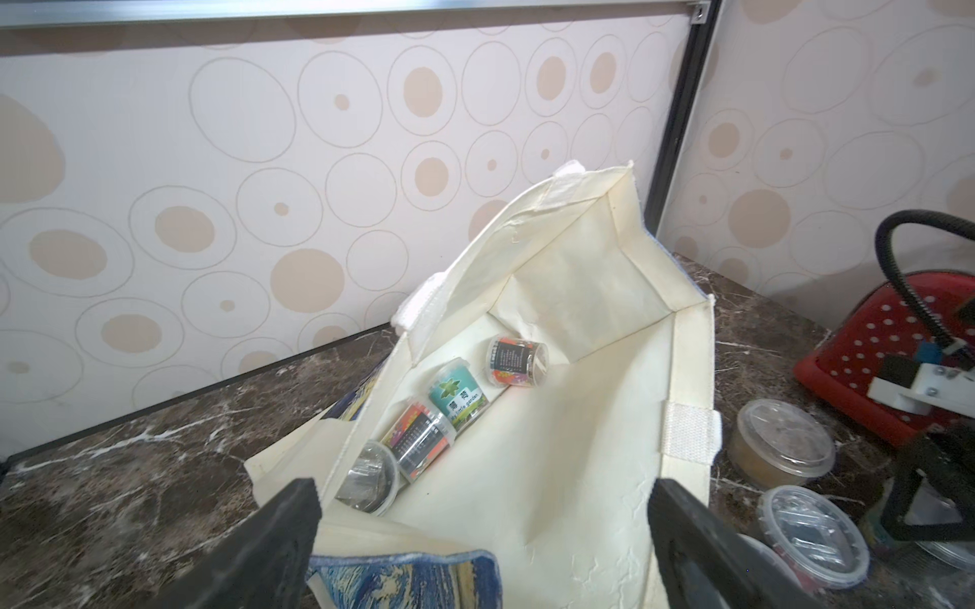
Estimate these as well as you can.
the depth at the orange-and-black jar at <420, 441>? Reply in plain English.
I'd say 36.8 cm.
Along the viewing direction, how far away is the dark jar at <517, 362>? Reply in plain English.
43.2 cm.
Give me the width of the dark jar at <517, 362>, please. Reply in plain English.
7.7 cm, roughly.
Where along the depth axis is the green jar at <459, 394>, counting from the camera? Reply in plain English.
Depth: 40.5 cm.
